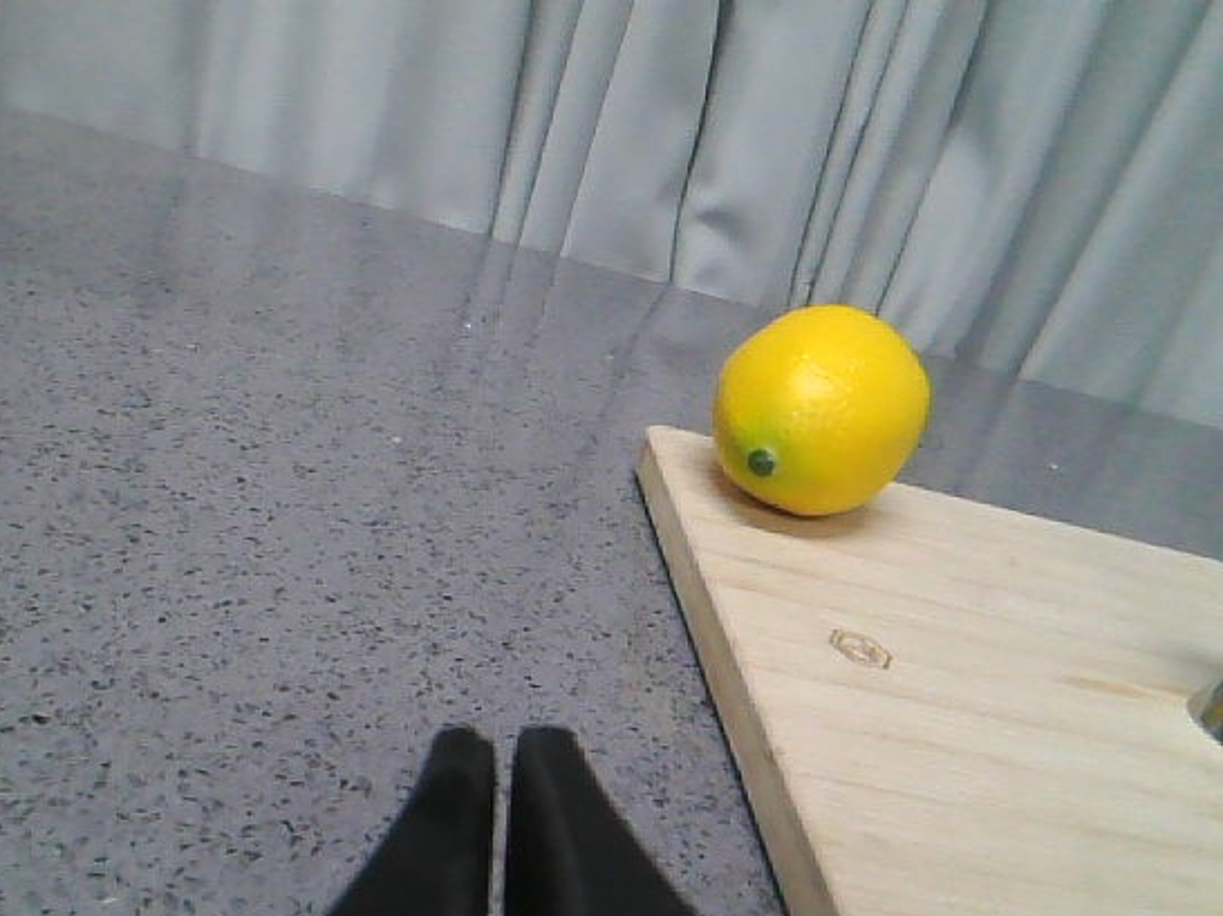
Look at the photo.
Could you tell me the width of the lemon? 7.3 centimeters
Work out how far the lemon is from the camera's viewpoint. 33.7 centimeters
